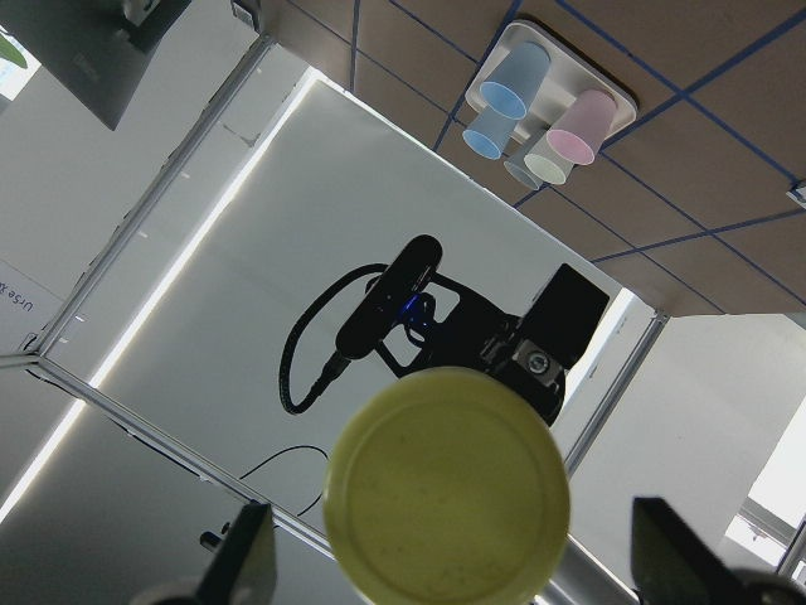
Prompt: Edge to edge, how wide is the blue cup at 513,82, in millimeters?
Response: 63

